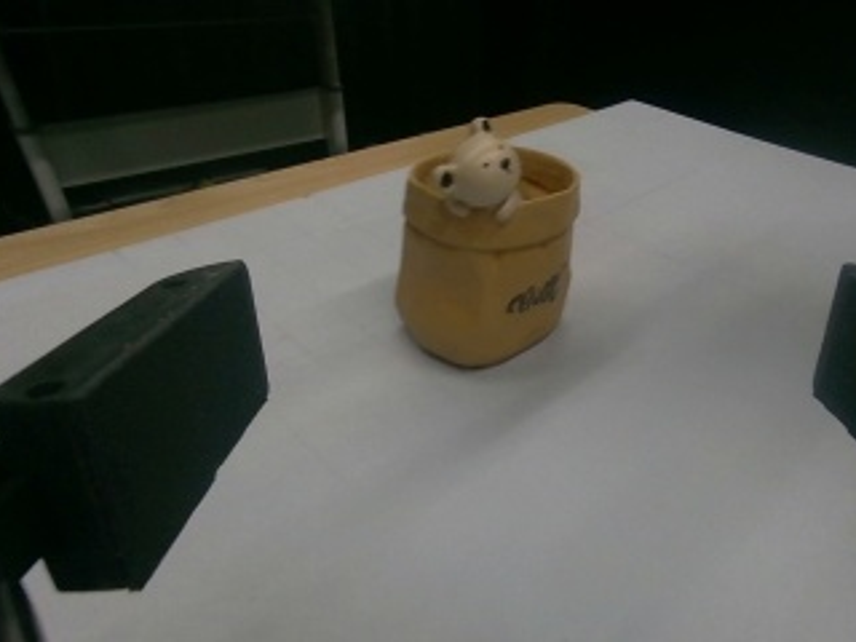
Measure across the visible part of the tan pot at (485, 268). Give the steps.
Physical size: about 7.3 cm
Edge pixels: (403, 248), (568, 264)
Apparent size = sqrt((568 - 403)^2 + (264 - 248)^2) = 166 px
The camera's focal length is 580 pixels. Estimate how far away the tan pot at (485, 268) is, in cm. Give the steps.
Depth = focal length * physical size / apparent size = 580 * 7.3 / 166 = 25.5 cm
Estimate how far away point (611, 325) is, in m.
0.299
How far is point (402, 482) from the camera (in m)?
0.210
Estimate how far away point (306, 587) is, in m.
0.176
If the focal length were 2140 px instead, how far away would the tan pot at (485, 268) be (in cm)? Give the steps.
Depth = focal length * physical size / apparent size = 2140 * 7.3 / 166 = 94.1 cm
